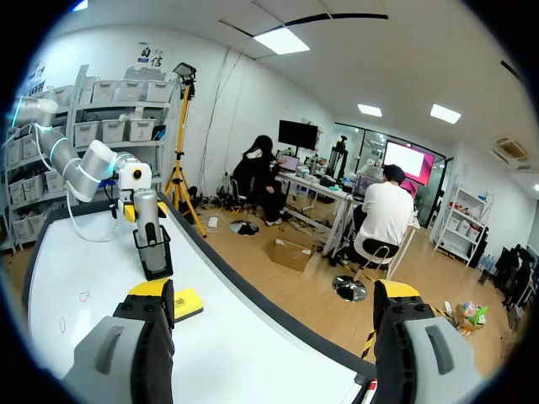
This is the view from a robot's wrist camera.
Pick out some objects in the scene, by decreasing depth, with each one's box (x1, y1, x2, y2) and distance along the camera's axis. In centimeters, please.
1. black monitor: [278, 120, 318, 150]; 236.6 cm
2. laptop: [279, 155, 300, 173]; 228.5 cm
3. laptop: [352, 175, 383, 198]; 177.1 cm
4. yellow tripod: [165, 83, 206, 237]; 166.0 cm
5. brown cardboard box: [271, 226, 314, 272]; 158.4 cm
6. pink display screen: [383, 141, 435, 185]; 142.2 cm
7. white storage bin: [129, 119, 156, 141]; 128.1 cm
8. white storage bin: [147, 80, 173, 103]; 124.3 cm

